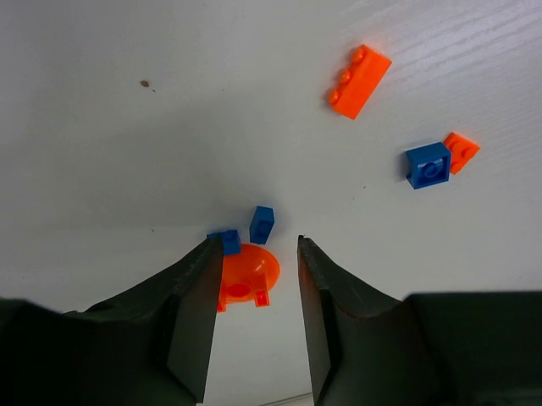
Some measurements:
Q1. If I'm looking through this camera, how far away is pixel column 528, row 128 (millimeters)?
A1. about 143mm

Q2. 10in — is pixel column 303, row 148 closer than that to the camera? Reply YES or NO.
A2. YES

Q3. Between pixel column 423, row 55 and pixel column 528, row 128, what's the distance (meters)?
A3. about 0.065m

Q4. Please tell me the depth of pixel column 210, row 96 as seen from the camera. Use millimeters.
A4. about 121mm

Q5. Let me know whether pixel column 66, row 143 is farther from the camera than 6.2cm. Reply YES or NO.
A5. YES

